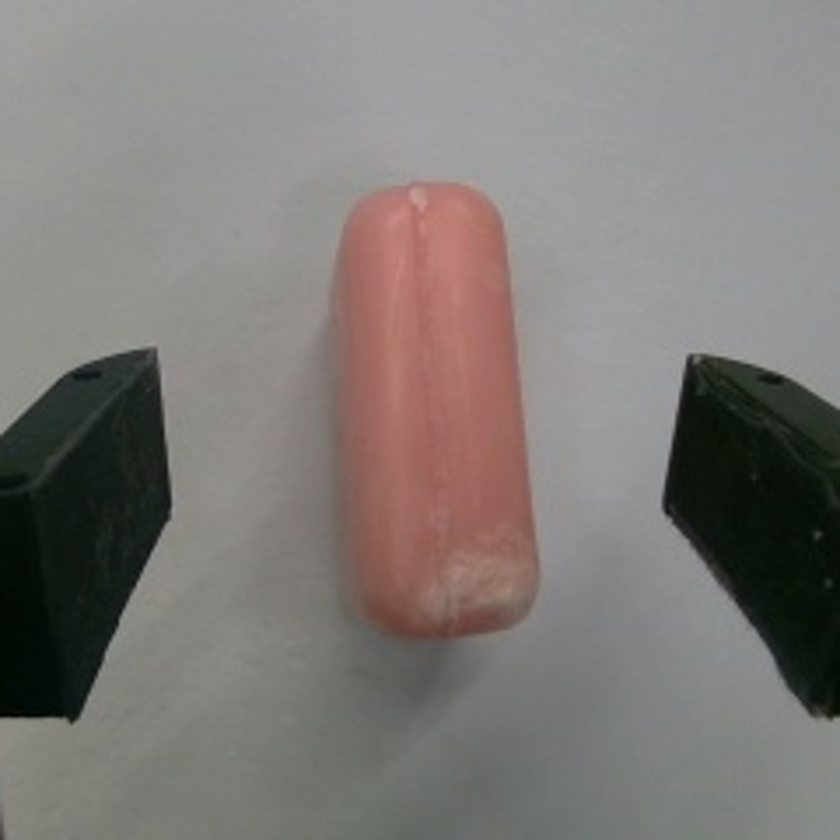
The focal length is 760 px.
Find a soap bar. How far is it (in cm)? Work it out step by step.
Pixel: (435, 477)
Endpoints: (409, 187), (449, 633)
Size in pixels = √((449 − 409)² + (633 − 187)²) = 448 px
Real size ≈ 7.4 cm
Depth = focal length × real size ÷ size in pixels = 760 × 7.4 ÷ 448 = 12.6 cm
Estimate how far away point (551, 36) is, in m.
0.201
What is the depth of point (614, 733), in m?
0.165
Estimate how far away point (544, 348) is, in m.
0.183
